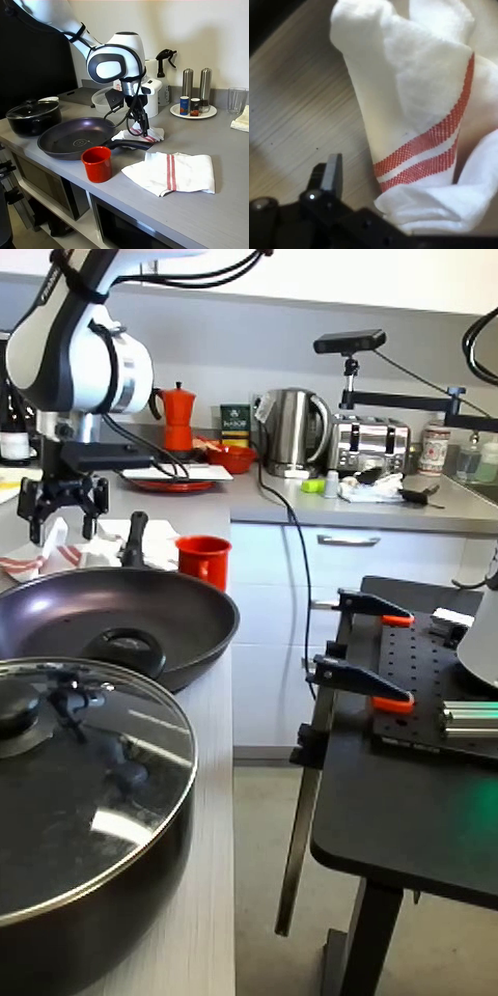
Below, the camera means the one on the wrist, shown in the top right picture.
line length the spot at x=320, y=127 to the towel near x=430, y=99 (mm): 98
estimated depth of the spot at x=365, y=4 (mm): 118
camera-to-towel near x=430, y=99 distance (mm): 135
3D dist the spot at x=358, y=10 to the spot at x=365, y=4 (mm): 3
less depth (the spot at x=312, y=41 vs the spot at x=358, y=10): spot at x=358, y=10
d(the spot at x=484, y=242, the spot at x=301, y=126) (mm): 147
